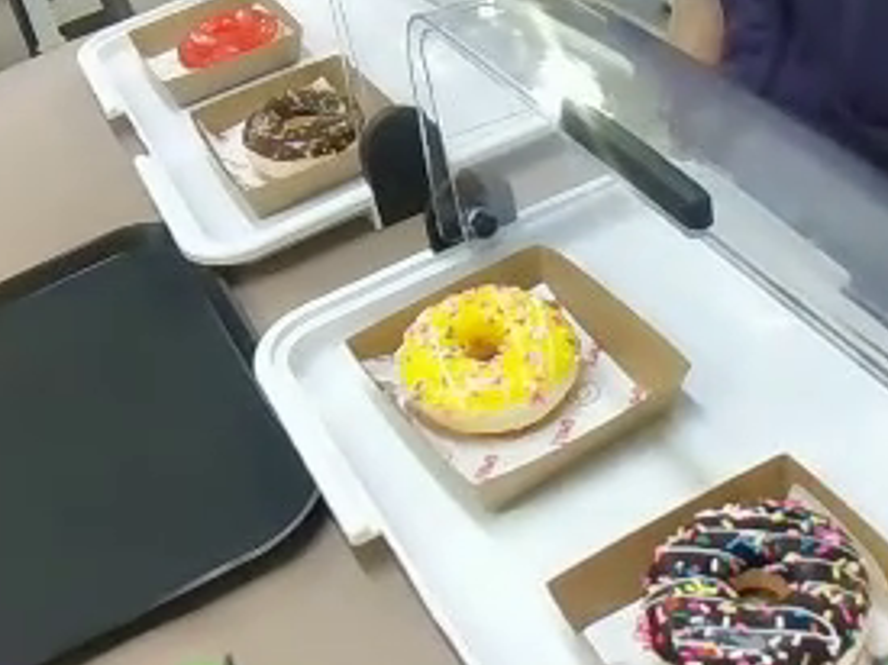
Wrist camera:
**Question:** With x counting up from the image's left edge, would assigning the sprinkled chocolate donut at column 757, row 592's x to the yellow sprinkled donut at column 492, row 356 by mistake give an x that is too large or too small?
A: too small B: too large
**Answer:** B

**Question:** In normalised coordinates running from -1 at the left edge to +1 at the right edge, is the black tray at column 69, row 443's horizontal coordinate positive or negative?
A: negative B: positive
**Answer:** A

**Question:** If the sprinkled chocolate donut at column 757, row 592 tows the yellow sprinkled donut at column 492, row 356 behind it, which way is the pair heading in the image, right or left?
A: right B: left
**Answer:** A

**Question:** If the photo is cropped starting at the upper edge, would the yellow sprinkled donut at column 492, row 356 be removed before the sprinkled chocolate donut at column 757, row 592?
A: no B: yes
**Answer:** B

